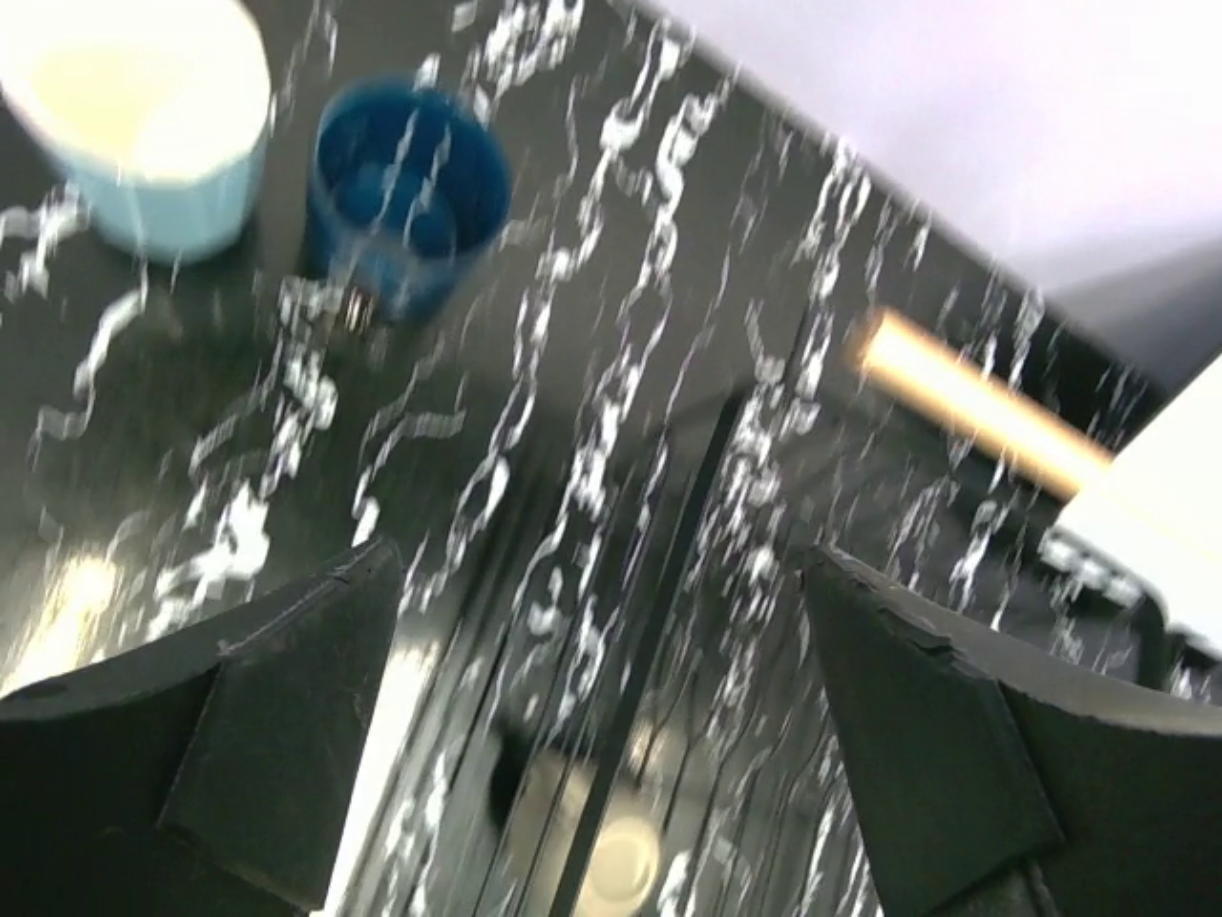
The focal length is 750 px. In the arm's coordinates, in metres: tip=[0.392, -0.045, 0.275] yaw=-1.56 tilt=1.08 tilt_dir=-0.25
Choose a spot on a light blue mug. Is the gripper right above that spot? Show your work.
Light blue mug: pixel (142, 96)
Going straight down, the gripper lands at: (386, 569)
Error right in the image ≈ -0.111 m
Error up in the image ≈ 0.161 m
Image right, in the arm's axes = (cos(yaw), sin(yaw)) = (cos(-1.56), sin(-1.56)) = (0.011, -1.000)
Image up, in the arm's axes = (-sin(yaw), cos(yaw)) = (1.000, 0.011)
Move = error right × image right + error up × image up = -0.111 × (0.011, -1.000) + 0.161 × (1.000, 0.011) = (0.160, 0.113) m
Goal = tip + move = (0.392, -0.045) + (0.160, 0.113) = (0.552, 0.068) m
Length of the move = √(0.160² + 0.113²) = 0.196 m
Lined up (within 0.02 m)? 0.196 ≥ 0.02, so no
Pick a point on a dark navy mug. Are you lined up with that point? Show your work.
Dark navy mug: pixel (409, 176)
Going straight down, the gripper lands at: (386, 569)
Error right in the image ≈ -0.004 m
Error up in the image ≈ 0.206 m
Image right, in the arm's axes = (cos(yaw), sin(yaw)) = (cos(-1.56), sin(-1.56)) = (0.011, -1.000)
Image up, in the arm's axes = (-sin(yaw), cos(yaw)) = (1.000, 0.011)
Move = error right × image right + error up × image up = -0.004 × (0.011, -1.000) + 0.206 × (1.000, 0.011) = (0.206, 0.006) m
Goal = tip + move = (0.392, -0.045) + (0.206, 0.006) = (0.598, -0.039) m
Length of the move = √(0.206² + 0.006²) = 0.206 m
Lined up (within 0.02 m)? 0.206 ≥ 0.02, so no
